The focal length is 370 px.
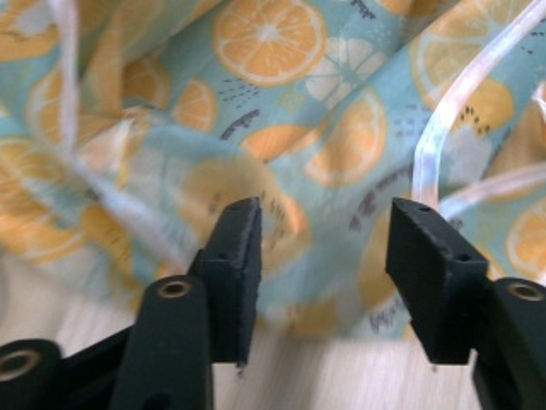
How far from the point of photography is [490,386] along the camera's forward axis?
6.4 cm

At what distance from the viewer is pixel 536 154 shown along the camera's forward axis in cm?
15.7

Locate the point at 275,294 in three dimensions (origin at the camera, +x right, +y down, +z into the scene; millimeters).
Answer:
(1, 32, 131)

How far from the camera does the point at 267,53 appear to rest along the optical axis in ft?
0.548

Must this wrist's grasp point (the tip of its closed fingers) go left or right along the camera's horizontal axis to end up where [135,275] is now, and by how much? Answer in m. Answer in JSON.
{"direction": "left", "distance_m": 0.062}

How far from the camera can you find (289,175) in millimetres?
131

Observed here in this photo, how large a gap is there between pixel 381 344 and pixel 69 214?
0.120 metres

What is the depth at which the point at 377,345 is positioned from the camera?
0.137 meters

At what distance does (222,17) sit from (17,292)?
14.0cm

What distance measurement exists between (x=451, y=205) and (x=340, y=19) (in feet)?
0.335

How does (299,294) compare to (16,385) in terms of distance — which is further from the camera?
(299,294)

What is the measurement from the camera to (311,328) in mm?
133

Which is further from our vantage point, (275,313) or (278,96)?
(278,96)

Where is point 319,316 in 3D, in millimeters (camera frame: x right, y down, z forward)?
(17, 40, 131)

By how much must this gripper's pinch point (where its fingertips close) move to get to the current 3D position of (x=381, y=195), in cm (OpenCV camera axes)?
(2.0, -1.1, 0.8)

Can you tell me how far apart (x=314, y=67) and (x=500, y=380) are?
0.458 feet

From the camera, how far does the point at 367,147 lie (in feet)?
0.408

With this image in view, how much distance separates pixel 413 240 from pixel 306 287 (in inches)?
2.21

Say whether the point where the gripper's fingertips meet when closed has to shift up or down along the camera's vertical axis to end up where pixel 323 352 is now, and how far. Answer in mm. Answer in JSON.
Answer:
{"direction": "down", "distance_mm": 47}

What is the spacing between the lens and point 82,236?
0.129 m

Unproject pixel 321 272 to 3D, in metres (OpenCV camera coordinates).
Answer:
(0.017, 0.023, 0.128)

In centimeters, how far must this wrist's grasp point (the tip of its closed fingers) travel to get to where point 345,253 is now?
1.8

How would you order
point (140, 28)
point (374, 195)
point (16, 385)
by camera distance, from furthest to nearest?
point (140, 28) → point (374, 195) → point (16, 385)

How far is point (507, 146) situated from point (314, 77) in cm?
9.0

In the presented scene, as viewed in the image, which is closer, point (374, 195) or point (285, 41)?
point (374, 195)

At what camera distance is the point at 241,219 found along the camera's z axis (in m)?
0.090

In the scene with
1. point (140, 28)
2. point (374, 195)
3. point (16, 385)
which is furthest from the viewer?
point (140, 28)
